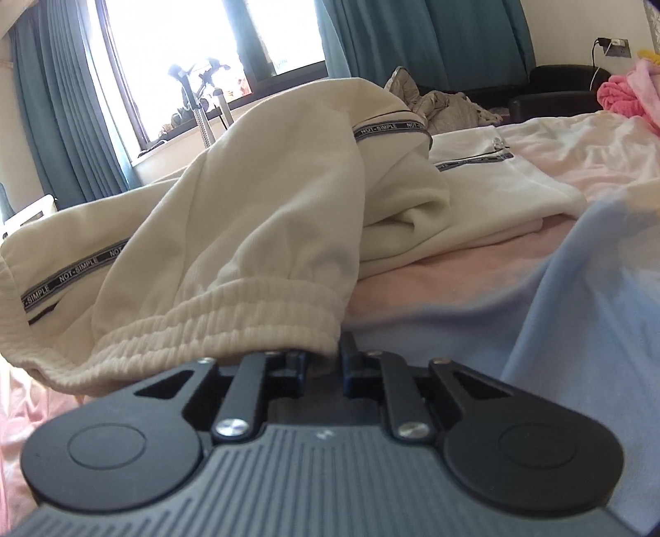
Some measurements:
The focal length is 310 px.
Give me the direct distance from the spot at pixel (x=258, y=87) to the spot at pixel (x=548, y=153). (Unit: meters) 1.466 m
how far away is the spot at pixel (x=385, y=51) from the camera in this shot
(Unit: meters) 1.181 m
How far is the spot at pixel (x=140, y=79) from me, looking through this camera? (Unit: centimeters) 136.4 cm
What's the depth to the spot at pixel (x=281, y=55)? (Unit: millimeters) 1359 mm
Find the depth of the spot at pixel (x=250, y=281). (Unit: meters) 0.114 m
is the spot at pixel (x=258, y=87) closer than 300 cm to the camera yes
